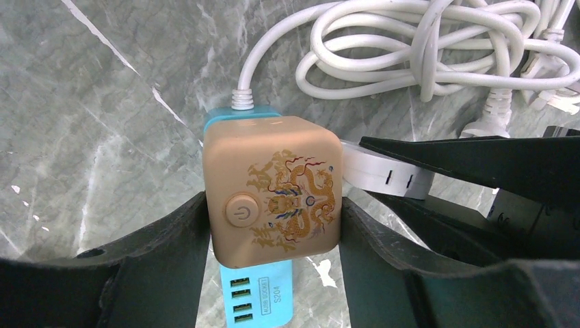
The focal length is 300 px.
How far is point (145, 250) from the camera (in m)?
0.078
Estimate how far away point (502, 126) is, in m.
0.226
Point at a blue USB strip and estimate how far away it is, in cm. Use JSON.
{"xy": [256, 286], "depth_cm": 20.3}
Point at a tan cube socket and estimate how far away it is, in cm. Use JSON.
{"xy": [272, 157], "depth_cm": 11.4}
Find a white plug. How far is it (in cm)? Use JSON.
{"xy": [377, 173], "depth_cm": 13.5}
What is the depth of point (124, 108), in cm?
17.7
